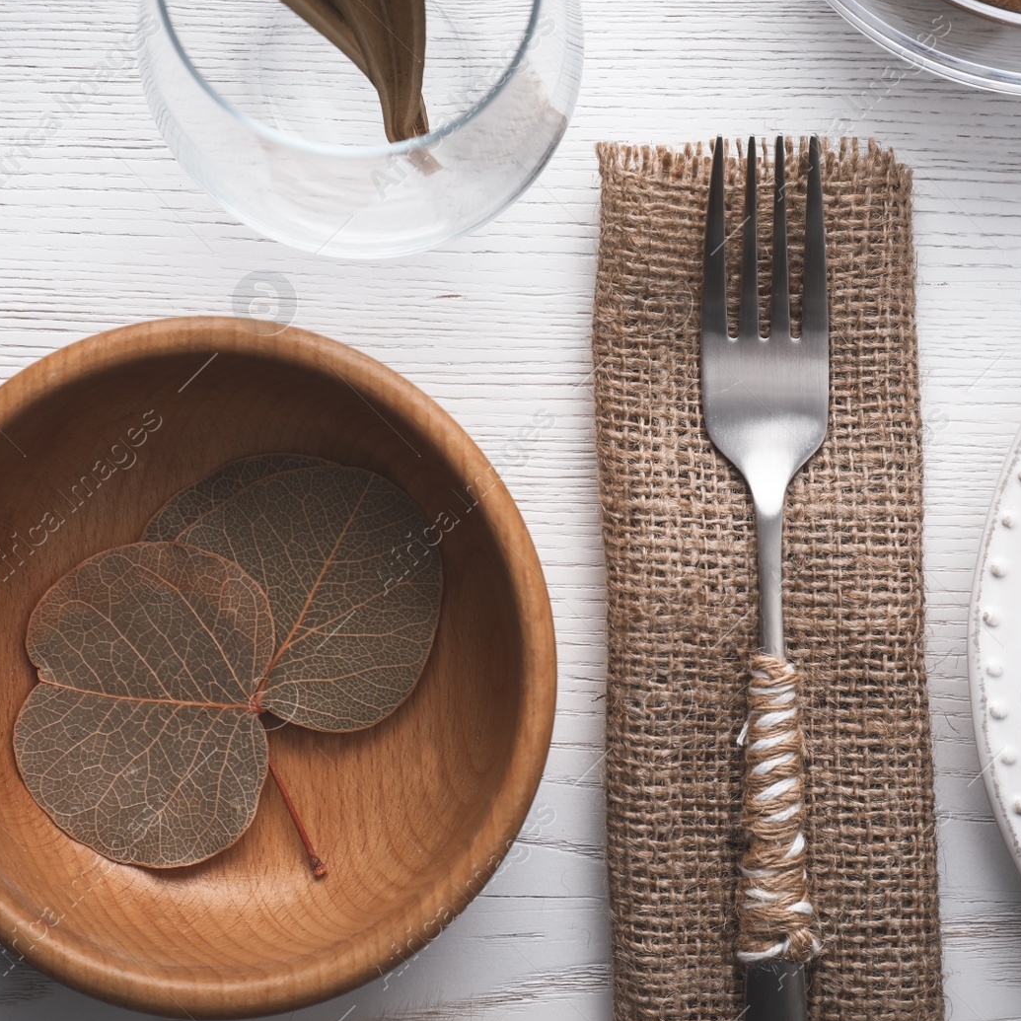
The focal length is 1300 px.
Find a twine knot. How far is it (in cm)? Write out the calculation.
Position in the image: (775, 822)
Opposite edges: (772, 658), (778, 958)
Apparent size = √((778 − 772)² + (958 − 658)²) = 300 px
Real size ≈ 6.2 cm
Distance from the camera = focal length × real size ÷ apparent size = 1300 × 6.2 ÷ 300 = 26.9 cm
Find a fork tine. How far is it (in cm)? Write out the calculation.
Position in the image: (815, 258)
Opposite edges: (814, 135), (820, 345)
Apparent size = √((820 − 814)² + (345 − 135)²) = 210 px
Real size ≈ 4.5 cm
Distance from the camera = focal length × real size ÷ apparent size = 1300 × 4.5 ÷ 210 = 27.9 cm
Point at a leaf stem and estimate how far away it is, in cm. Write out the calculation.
Position in the image: (297, 821)
Opposite edges: (267, 758), (323, 876)
Apparent size = √((323 − 267)² + (876 − 758)²) = 131 px
Real size ≈ 2.8 cm
Distance from the camera = focal length × real size ÷ apparent size = 1300 × 2.8 ÷ 131 = 27.8 cm
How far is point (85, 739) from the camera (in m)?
0.274
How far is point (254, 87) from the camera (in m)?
0.285
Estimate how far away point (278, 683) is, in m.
0.276
